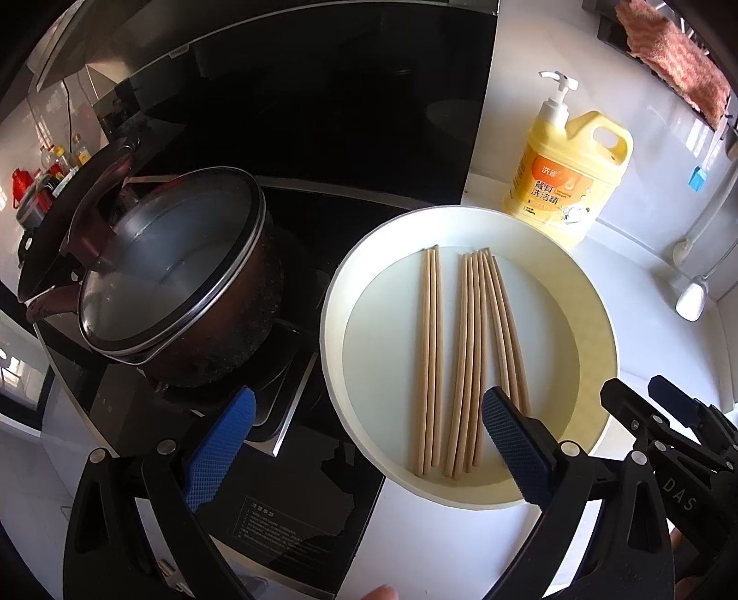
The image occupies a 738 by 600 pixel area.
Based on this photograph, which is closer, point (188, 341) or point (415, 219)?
point (188, 341)

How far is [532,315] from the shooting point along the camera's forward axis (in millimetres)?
281

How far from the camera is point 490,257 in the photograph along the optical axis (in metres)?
0.313

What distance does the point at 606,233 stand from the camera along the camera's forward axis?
35.4 centimetres

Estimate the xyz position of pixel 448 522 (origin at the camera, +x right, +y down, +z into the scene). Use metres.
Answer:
(0.075, 0.200, 0.202)

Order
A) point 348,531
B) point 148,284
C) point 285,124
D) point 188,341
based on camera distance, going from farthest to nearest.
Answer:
point 285,124
point 148,284
point 348,531
point 188,341

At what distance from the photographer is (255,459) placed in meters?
0.236

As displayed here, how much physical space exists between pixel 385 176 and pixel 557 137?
241mm

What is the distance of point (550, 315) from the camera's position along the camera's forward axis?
0.919ft

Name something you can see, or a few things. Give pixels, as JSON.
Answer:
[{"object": "pink cloth", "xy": [669, 56]}, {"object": "black glass cooktop", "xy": [295, 484]}, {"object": "glass lid", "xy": [175, 272]}]

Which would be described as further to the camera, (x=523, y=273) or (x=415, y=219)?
(x=523, y=273)

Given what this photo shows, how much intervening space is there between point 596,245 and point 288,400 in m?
0.531

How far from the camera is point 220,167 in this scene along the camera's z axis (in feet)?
0.697

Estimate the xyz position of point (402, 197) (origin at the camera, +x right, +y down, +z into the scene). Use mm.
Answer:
(50, -164, 393)

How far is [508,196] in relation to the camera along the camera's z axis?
341 mm

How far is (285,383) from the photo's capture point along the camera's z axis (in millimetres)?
271

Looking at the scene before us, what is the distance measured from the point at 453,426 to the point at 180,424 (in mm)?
292

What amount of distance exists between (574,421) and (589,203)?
27.2 centimetres
